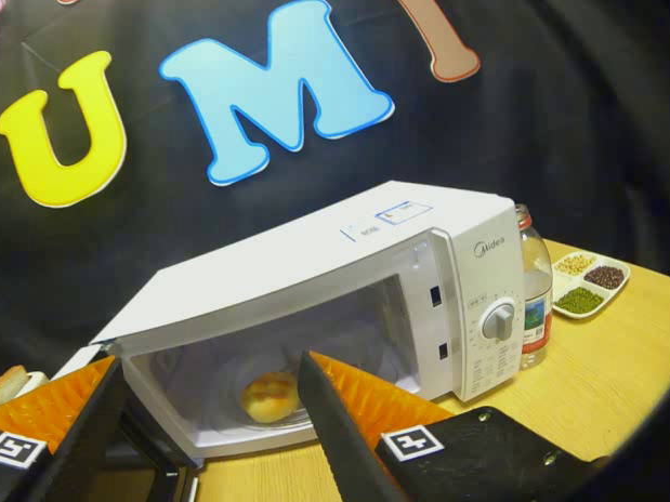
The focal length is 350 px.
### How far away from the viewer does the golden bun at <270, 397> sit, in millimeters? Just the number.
331

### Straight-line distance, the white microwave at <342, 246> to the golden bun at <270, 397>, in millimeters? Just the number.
189

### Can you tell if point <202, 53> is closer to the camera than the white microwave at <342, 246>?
no

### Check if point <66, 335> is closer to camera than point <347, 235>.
no

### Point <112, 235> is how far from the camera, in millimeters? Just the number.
538

